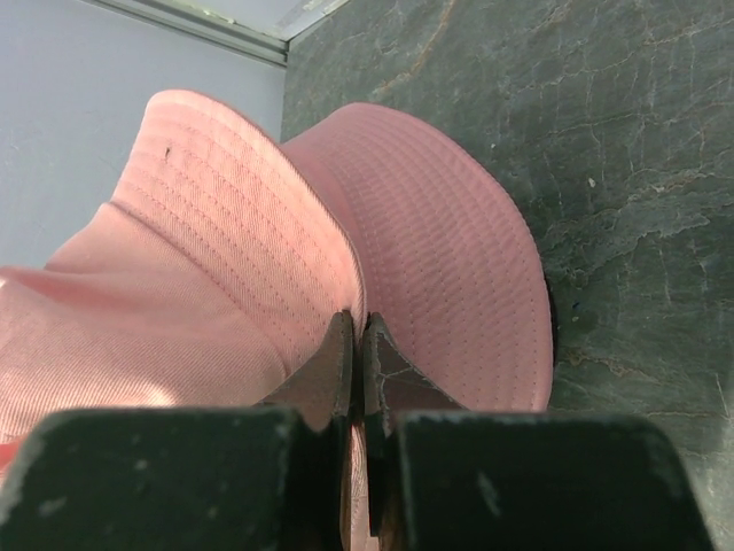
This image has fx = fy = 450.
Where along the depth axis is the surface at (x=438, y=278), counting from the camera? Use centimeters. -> 18
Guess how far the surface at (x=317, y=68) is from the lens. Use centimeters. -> 54
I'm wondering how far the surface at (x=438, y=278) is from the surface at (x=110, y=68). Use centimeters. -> 60
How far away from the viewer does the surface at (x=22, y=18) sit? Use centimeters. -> 52
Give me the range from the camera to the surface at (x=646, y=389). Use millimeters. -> 213
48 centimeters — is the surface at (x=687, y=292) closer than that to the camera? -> Yep
